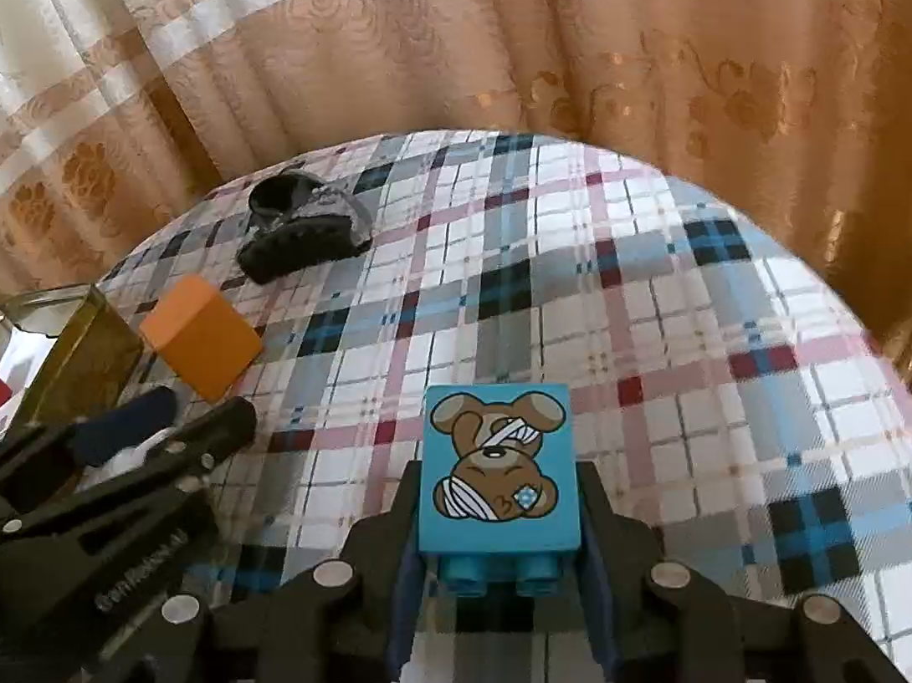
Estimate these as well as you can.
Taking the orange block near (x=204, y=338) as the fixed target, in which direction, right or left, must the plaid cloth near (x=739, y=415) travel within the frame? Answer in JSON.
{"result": "left"}

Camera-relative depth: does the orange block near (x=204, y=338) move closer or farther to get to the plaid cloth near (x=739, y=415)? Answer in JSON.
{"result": "closer"}

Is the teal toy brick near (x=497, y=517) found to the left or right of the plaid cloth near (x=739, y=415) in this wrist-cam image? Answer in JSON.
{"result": "left"}

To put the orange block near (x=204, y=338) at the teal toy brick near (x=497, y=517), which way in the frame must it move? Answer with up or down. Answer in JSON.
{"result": "down"}

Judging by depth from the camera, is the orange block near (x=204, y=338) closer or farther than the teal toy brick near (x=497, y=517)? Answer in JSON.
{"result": "farther"}

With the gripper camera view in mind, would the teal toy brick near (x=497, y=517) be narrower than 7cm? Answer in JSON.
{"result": true}

